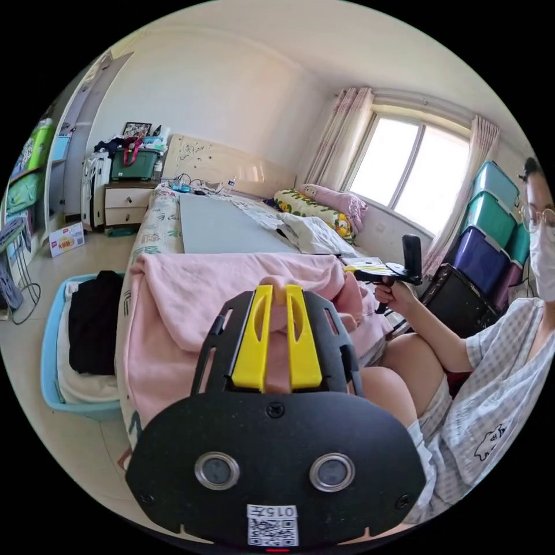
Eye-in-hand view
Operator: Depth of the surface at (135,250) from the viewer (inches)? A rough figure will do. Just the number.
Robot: 16
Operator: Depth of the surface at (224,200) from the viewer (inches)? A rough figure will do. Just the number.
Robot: 55
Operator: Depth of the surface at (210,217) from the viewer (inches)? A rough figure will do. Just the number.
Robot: 32
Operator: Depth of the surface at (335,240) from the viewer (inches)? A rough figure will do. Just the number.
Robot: 35
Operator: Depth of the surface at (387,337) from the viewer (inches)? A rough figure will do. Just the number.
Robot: 17
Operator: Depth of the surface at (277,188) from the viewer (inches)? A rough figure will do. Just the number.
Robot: 99
